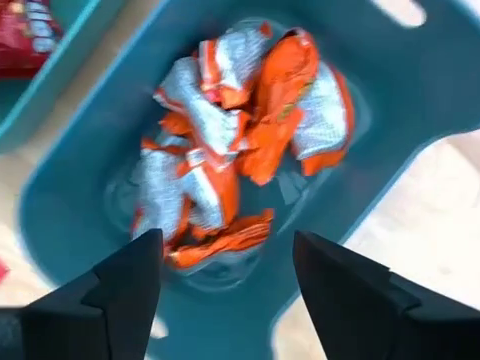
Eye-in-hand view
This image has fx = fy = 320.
Robot, how far are your fingertips from the teal bin @ <424, 71>?
(1) 0.253 m
(2) 0.134 m
(3) 0.037 m
(4) 0.071 m
Answer: (2)
